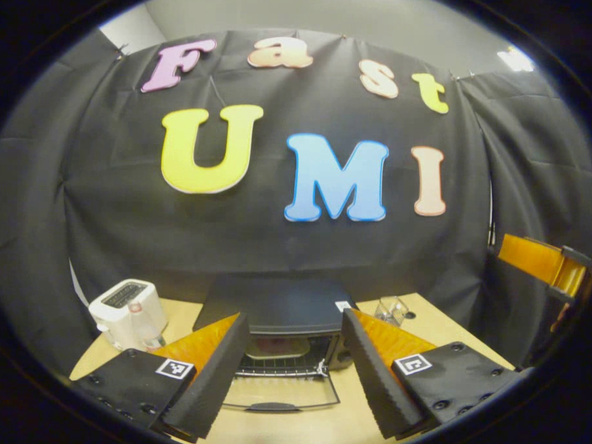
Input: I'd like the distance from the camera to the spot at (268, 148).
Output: About 62.6 cm
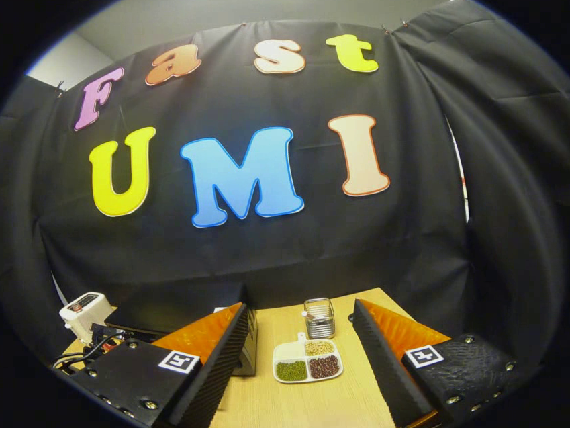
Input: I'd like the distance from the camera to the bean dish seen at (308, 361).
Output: About 38.3 cm
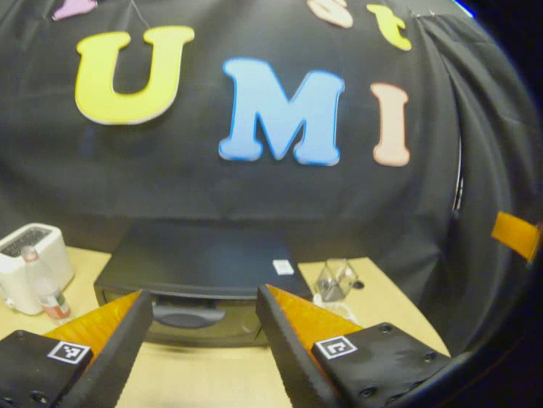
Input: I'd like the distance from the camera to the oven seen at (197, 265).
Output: About 37.7 cm
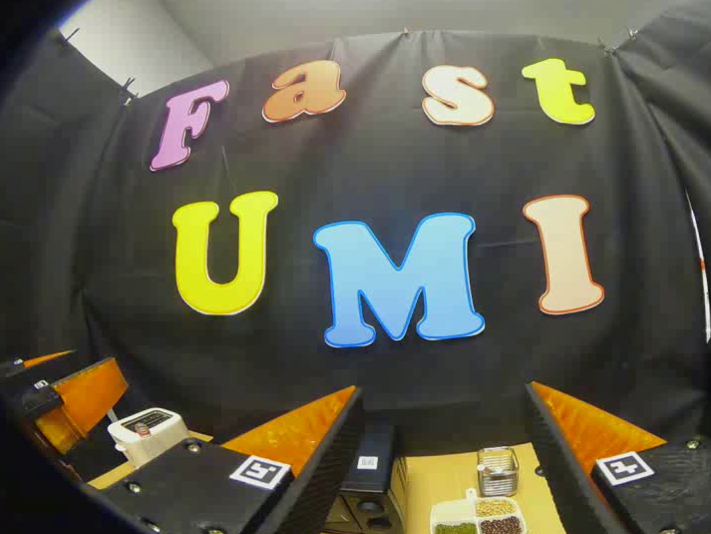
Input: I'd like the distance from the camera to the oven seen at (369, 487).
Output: About 33.8 cm
